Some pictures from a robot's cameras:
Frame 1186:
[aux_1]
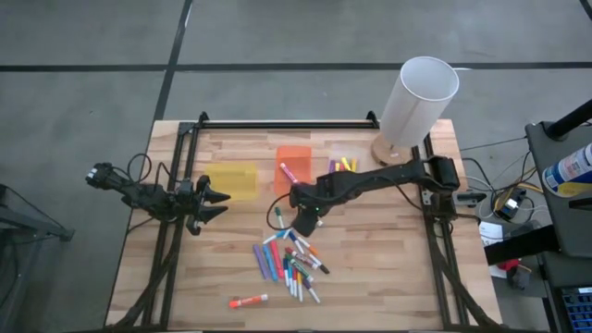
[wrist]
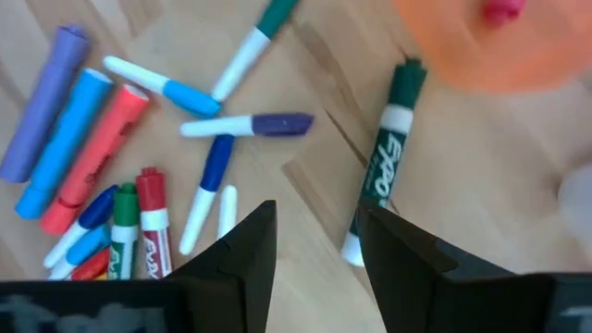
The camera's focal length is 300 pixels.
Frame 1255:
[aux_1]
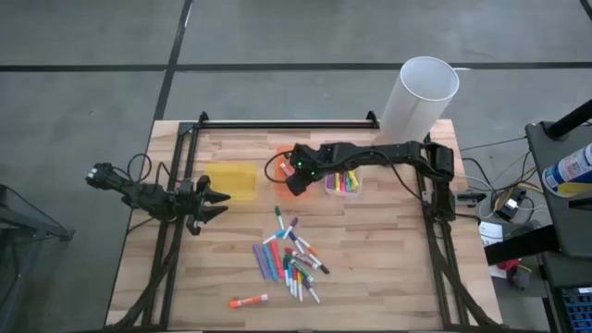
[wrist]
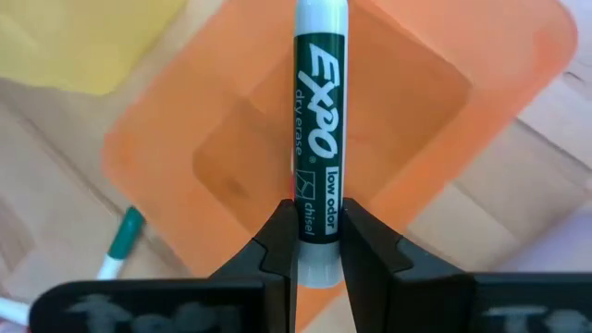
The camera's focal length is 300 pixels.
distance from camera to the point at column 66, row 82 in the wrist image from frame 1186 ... 8.0 inches
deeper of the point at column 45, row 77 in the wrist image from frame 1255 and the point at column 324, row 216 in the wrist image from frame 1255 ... the point at column 45, row 77 in the wrist image from frame 1255
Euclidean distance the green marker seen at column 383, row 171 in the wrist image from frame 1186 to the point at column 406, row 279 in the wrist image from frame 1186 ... 4.2 inches
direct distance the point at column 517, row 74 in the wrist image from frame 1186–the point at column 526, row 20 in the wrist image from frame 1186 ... 1.1 inches
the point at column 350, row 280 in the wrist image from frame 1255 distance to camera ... 3.5 inches
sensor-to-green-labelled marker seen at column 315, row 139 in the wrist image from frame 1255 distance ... 3.6 inches
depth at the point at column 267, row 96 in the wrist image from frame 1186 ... 7.5 inches
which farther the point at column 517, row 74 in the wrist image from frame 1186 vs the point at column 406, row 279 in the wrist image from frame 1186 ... the point at column 517, row 74 in the wrist image from frame 1186
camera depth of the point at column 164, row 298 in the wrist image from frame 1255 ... 1.4 inches
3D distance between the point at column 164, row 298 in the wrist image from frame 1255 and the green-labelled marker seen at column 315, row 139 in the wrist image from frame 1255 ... 2.5 inches
